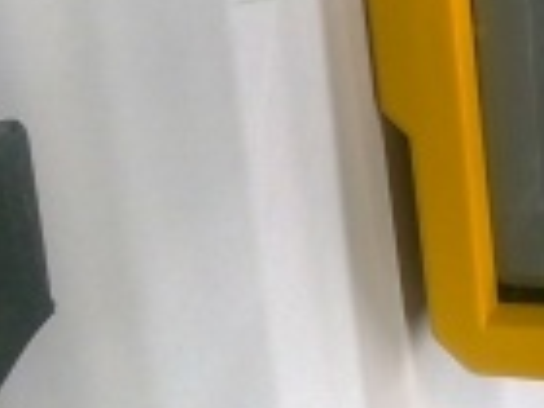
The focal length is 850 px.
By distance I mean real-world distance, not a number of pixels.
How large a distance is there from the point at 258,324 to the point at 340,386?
4.4 centimetres

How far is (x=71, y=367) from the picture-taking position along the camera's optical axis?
0.417ft

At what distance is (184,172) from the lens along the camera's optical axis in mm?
149

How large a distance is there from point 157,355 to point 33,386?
2.7 cm

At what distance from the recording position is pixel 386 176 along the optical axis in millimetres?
232

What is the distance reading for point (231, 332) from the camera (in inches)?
6.47

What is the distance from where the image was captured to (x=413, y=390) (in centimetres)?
25.2

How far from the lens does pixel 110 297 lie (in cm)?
13.4

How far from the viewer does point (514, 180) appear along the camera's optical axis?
22.4 centimetres

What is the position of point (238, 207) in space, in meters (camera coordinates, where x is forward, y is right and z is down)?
(0.166, -0.006, 0.000)

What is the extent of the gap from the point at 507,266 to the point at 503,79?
2.09 inches

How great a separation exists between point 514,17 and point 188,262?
112 mm

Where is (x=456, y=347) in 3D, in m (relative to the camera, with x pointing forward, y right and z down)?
(0.234, 0.052, 0.040)

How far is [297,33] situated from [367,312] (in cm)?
7.7

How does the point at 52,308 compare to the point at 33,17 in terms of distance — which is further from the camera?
the point at 33,17

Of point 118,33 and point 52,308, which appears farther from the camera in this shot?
point 118,33

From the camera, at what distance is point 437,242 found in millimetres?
227

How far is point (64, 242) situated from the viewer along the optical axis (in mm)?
124

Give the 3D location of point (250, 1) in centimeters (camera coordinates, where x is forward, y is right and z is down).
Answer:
(16.8, -0.4, -4.0)

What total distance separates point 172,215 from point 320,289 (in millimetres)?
60
